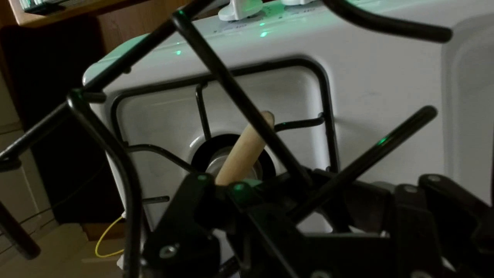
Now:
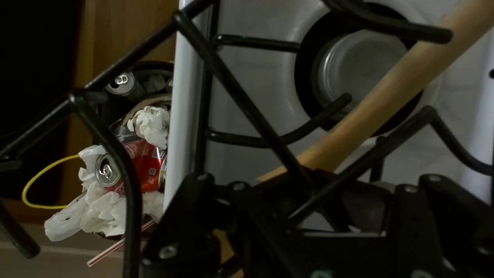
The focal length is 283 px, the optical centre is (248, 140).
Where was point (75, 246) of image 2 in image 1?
hidden
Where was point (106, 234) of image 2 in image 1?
hidden
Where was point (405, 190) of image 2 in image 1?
on the gripper
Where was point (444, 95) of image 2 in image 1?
hidden
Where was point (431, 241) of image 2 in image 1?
on the gripper
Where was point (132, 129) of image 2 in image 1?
hidden
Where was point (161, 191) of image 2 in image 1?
hidden
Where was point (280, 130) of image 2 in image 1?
hidden
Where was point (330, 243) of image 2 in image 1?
on the gripper
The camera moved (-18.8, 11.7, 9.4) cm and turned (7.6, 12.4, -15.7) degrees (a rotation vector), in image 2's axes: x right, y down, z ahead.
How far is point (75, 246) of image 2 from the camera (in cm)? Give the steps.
In image 1: hidden, so can't triangulate
Depth: about 101.1 cm
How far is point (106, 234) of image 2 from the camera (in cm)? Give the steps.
In image 1: hidden, so can't triangulate
Depth: about 44.9 cm
